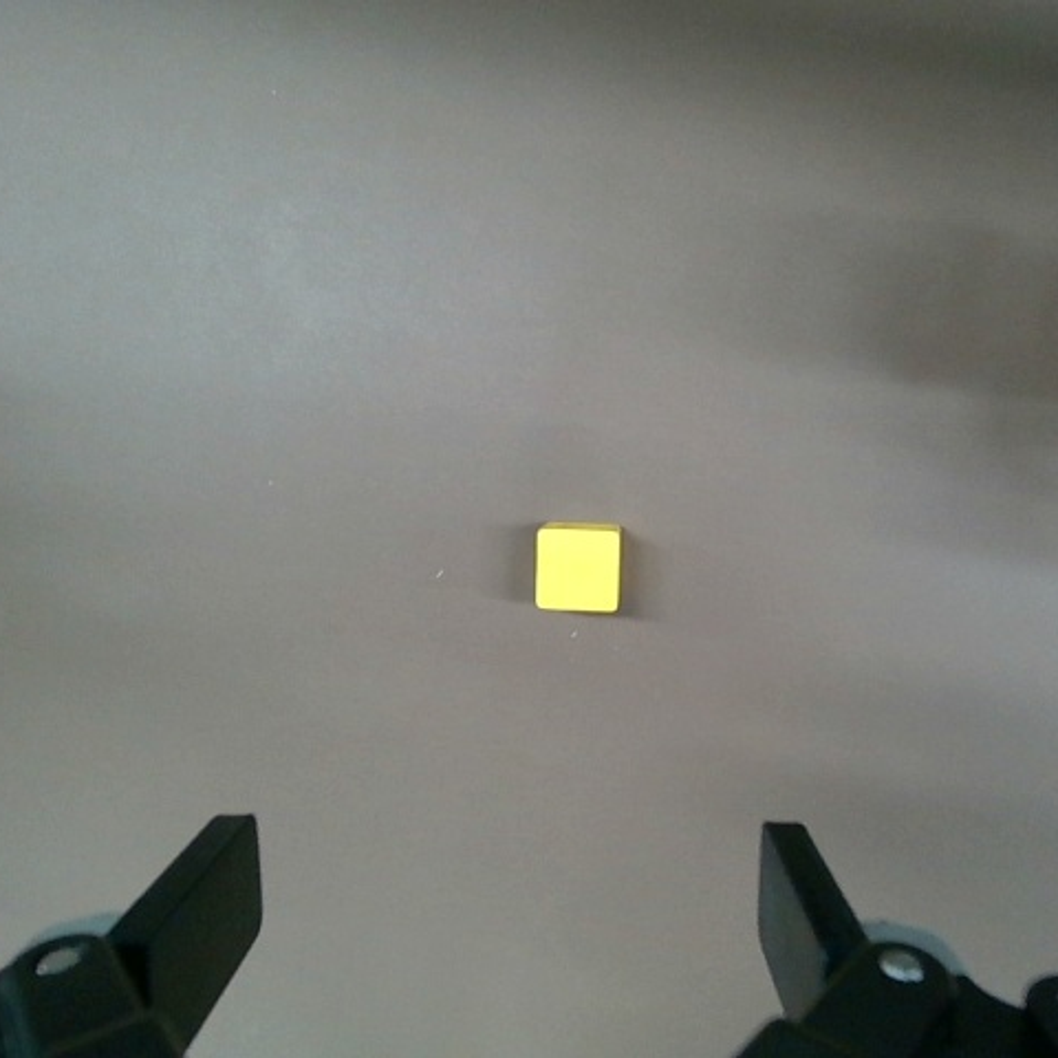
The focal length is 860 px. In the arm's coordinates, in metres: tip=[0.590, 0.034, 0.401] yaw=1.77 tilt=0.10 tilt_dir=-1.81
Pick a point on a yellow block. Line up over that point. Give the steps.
Yellow block: at (580, 552)
Spot straight below the gripper: (604, 586)
Gap right in the picture ≈ -0.014 m
Gap up in the picture ≈ 0.021 m
Picture right, in the arm's axes = (cos(yaw), sin(yaw)) = (cos(1.77), sin(1.77)) = (-0.198, 0.980)
Picture up, in the arm's axes = (-sin(yaw), cos(yaw)) = (-0.980, -0.198)
Move = gap right × picture right + gap up × picture up = -0.014 × (-0.198, 0.980) + 0.021 × (-0.980, -0.198) = (-0.018, -0.018) m
New position = tip + move = (0.590, 0.034) + (-0.018, -0.018) = (0.572, 0.016) m
Length of the move = √((-0.018)² + (-0.018)²) = 0.025 m
Lined up to begin with (within 0.02 m)? 0.025 ≥ 0.02, so no
